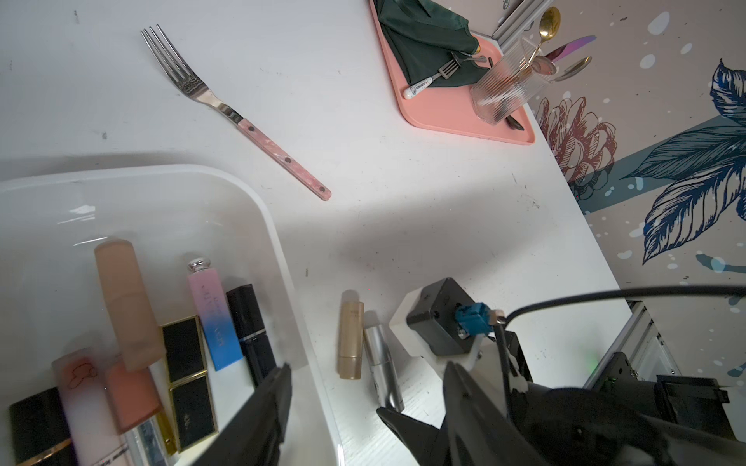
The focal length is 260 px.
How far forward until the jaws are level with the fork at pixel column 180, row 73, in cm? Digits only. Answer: 23.1
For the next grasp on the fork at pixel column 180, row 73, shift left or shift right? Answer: left
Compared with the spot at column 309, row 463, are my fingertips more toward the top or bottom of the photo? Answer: top
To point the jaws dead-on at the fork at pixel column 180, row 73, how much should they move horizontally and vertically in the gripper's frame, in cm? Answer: 18.5 to the left; 9.9 up
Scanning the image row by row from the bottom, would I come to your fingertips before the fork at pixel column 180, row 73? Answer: yes
